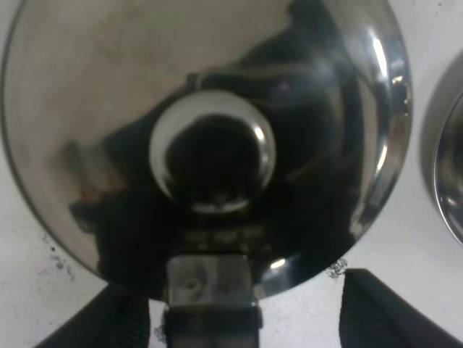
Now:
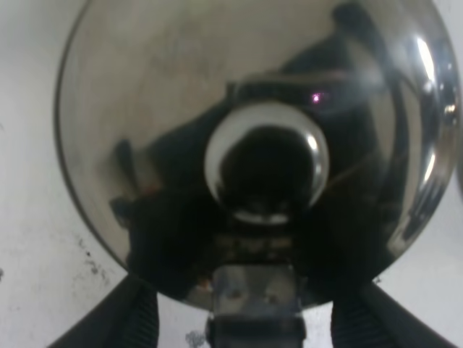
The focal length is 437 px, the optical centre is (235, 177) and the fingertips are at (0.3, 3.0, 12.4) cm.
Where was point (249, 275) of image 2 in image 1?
[202, 265]
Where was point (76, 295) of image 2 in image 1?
[41, 291]
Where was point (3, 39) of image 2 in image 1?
out of view
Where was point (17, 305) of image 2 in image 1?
out of view
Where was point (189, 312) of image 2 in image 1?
[156, 306]
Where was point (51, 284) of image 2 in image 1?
[15, 280]
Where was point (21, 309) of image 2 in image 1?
out of view
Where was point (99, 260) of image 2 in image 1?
[64, 255]
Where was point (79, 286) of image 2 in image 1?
[45, 282]
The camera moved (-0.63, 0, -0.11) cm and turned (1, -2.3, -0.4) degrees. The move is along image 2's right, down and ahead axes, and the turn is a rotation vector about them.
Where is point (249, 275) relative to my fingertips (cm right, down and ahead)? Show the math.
Same point in image 1: (202, 265)
Lens distortion: small
Without the rotation = (202, 265) rotated by (-1, 2.3, 0.4) degrees = (219, 273)
Parallax in x = 219 − 249 = -30 px
Pixels from centre = 219 − 235 = -16 px
Depth = (focal length × move right − pixels from centre × move ahead) / parallax = (437 × (-0.63) − (-16) × (-0.11)) / (-30) = (-275.31 − 1.76) / (-30) = -277.07 / (-30) = 9.2 cm
Right of the camera = (x − centre x) × depth / focal length = (249 − 235) × 9.2 / 437 = 0.3 cm
Down from the camera = (y − centre y) × depth / focal length = (275 − 177) × 9.2 / 437 = 2.1 cm
Offset = (right, down, depth) − fingertips = (0.3, 2.1, 9.2) − (0.3, 3.0, 12.4) = (0.0, -0.9, -3.2) cm
Is that point where the fingertips would close? no
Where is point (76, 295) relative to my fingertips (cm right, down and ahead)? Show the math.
Same point in image 1: (41, 291)
Lens distortion: small
Without the rotation = (41, 291) rotated by (-1, 2.3, 0.4) degrees = (60, 296)
Parallax in x = 60 − 76 = -16 px
Pixels from centre = 60 − 235 = -175 px
Depth = (focal length × move right − pixels from centre × move ahead) / parallax = (437 × (-0.63) − (-175) × (-0.11)) / (-16) = (-275.31 − 19.25) / (-16) = -294.56 / (-16) = 18.4 cm
Right of the camera = (x − centre x) × depth / focal length = (76 − 235) × 18.4 / 437 = -6.7 cm
Down from the camera = (y − centre y) × depth / focal length = (295 − 177) × 18.4 / 437 = 5.0 cm
Offset = (right, down, depth) − fingertips = (-6.7, 5.0, 18.4) − (0.3, 3.0, 12.4) = (-7.0, 2.0, 6.0) cm
Is that point where the fingertips would close? no
